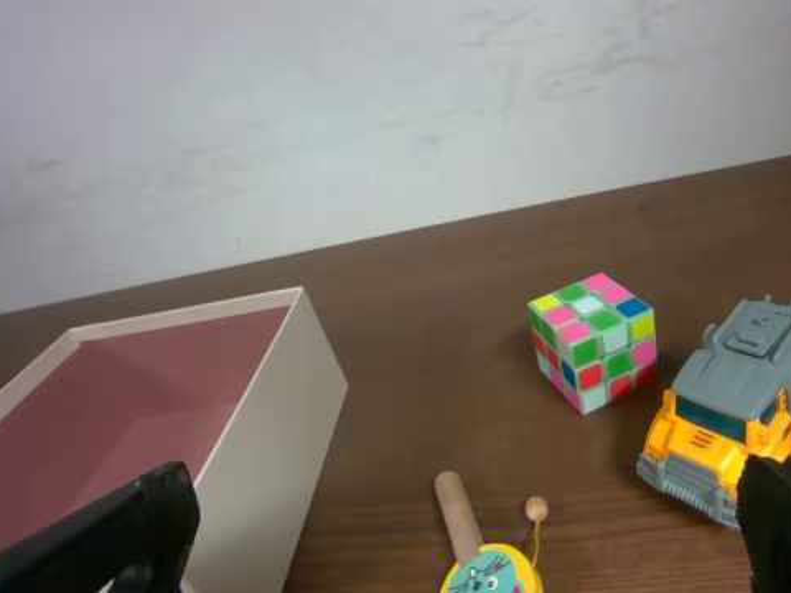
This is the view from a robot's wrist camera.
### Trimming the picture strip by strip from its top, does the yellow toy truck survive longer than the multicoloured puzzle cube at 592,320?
Yes

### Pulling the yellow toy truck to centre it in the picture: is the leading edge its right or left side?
Left

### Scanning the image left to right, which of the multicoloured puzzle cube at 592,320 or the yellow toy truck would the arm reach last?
The yellow toy truck

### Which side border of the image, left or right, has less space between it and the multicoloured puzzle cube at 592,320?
Right

